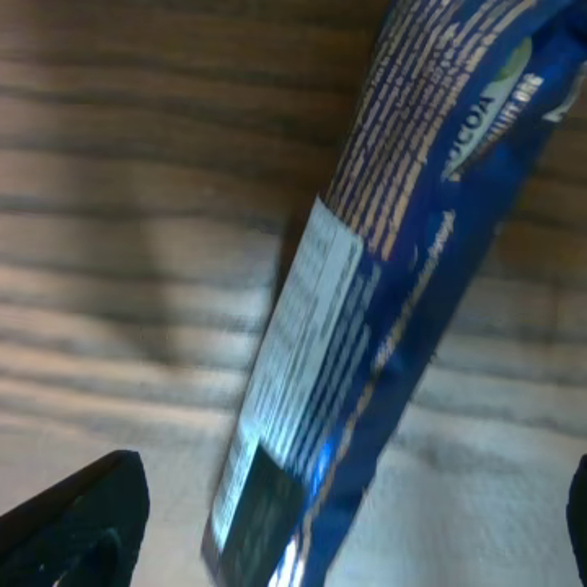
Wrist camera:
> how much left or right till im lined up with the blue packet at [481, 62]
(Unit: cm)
1.6 centimeters right
